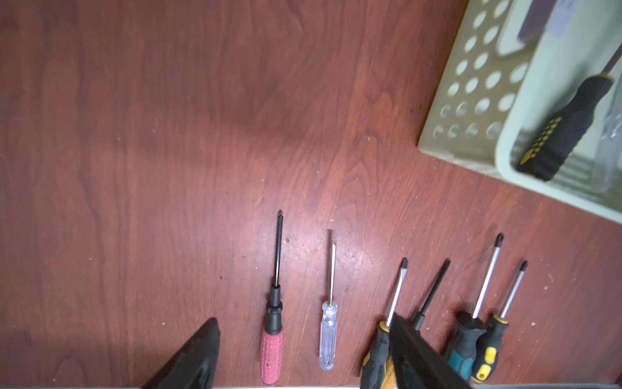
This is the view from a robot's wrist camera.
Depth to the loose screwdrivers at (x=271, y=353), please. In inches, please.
8.3

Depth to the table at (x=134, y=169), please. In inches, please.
6.4

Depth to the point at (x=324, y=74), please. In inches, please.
6.6

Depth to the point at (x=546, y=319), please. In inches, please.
12.2

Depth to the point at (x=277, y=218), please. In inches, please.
7.6

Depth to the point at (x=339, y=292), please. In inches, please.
9.0

